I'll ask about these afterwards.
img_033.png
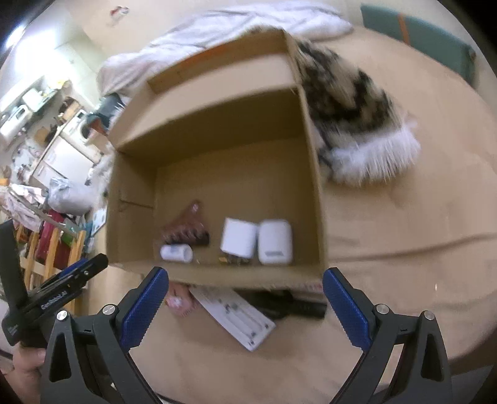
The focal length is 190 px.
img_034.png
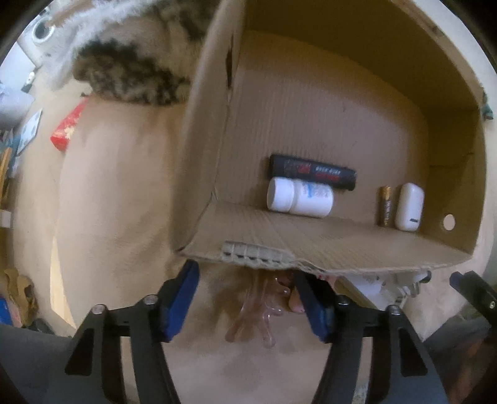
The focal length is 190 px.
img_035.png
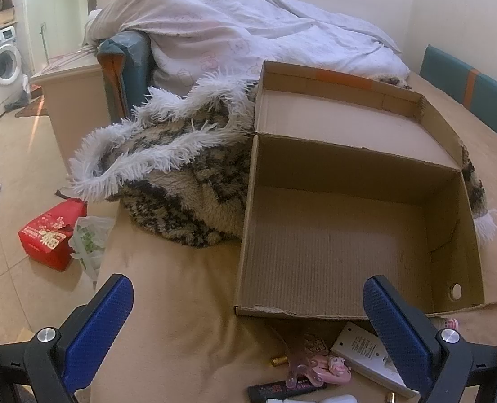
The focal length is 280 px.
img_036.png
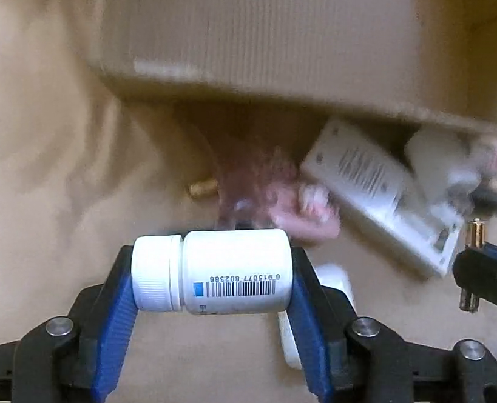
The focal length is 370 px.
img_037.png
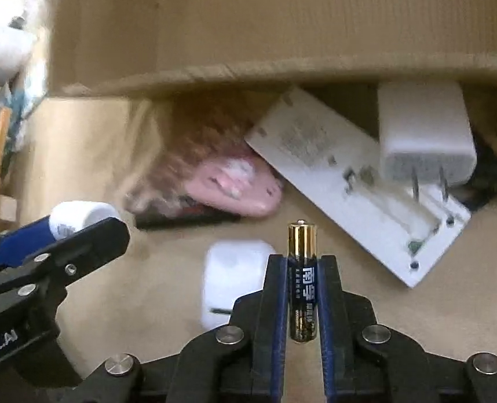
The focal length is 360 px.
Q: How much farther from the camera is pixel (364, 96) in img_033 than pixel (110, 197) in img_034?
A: 6.3 centimetres.
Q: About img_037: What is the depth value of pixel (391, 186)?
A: 16.4 centimetres.
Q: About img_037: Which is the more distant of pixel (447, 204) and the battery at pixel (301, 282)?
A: Pixel (447, 204).
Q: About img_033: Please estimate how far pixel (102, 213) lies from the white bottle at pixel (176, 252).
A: 160.1 centimetres.
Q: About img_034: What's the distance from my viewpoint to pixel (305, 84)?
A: 13.7 centimetres.
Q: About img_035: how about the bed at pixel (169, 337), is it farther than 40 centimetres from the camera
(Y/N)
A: N.
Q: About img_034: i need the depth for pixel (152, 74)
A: 12.9 centimetres.
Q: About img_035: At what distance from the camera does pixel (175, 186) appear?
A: 34.5 centimetres.
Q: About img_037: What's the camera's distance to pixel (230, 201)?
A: 20.0 centimetres.
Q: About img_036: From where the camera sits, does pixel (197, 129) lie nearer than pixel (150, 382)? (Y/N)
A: N.
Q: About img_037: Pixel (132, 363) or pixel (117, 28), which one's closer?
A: Pixel (132, 363).
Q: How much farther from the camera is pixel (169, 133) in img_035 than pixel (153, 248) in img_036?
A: 28.8 centimetres.
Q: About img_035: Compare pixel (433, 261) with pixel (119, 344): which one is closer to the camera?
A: Pixel (119, 344).
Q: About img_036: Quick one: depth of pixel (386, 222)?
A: 21.2 centimetres.
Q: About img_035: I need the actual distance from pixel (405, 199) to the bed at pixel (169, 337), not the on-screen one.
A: 36.8 centimetres.
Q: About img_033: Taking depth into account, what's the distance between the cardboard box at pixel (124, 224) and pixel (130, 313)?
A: 24.1 centimetres.
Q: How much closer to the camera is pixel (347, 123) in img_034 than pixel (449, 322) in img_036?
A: 8.1 centimetres.
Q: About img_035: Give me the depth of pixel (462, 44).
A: 101.2 centimetres.
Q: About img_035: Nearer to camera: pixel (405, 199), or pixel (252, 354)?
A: Pixel (252, 354).
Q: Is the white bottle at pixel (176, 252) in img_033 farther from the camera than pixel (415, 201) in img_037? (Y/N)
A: Y.
